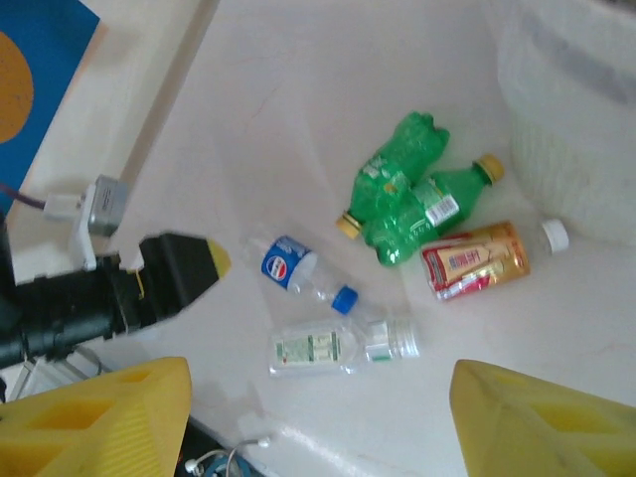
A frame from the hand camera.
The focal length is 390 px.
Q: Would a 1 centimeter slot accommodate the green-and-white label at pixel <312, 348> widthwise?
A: No.
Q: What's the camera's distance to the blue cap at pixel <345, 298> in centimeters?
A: Maybe 43.5 centimeters.
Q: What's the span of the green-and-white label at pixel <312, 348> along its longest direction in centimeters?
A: About 6.9 centimeters.
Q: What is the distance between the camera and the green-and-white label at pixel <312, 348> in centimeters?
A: Roughly 40.6 centimeters from the viewpoint.
